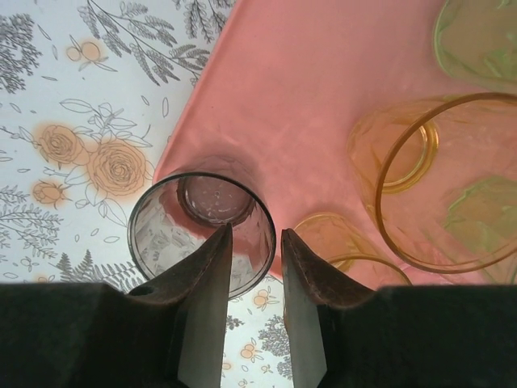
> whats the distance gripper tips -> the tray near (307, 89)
11.0 centimetres, roughly.
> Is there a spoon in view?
No, there isn't a spoon in view.
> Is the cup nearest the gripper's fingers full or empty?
It looks empty.
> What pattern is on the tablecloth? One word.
Floral
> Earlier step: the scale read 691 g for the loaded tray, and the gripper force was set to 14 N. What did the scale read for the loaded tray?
The scale read 691 g.
